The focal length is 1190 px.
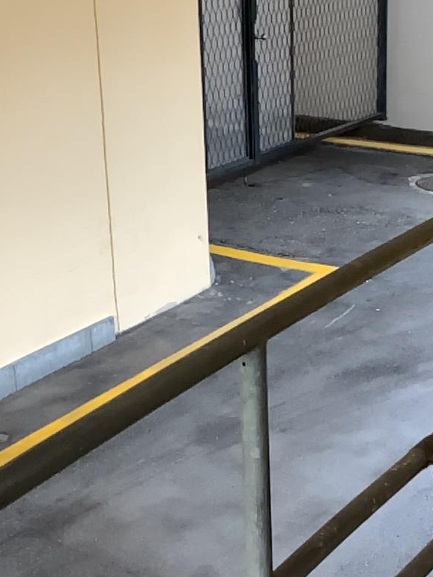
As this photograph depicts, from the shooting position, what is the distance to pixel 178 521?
4829 mm

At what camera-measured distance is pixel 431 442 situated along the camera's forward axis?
94.5 inches

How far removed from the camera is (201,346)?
165 cm

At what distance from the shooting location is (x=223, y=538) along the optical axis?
4.69 m
